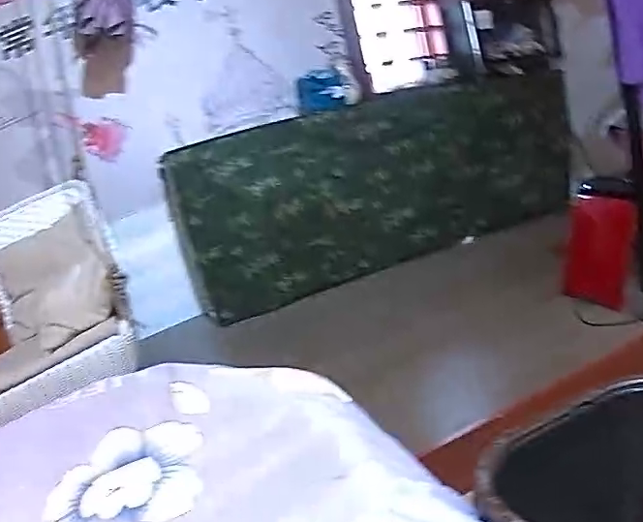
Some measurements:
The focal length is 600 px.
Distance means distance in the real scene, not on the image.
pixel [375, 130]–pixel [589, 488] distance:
2.23 m.
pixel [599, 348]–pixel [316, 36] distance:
2.08 m.
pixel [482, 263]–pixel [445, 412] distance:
1.09 m.
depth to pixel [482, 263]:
2.29 m.
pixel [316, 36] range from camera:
2.79 m.
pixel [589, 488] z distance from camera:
0.38 m.
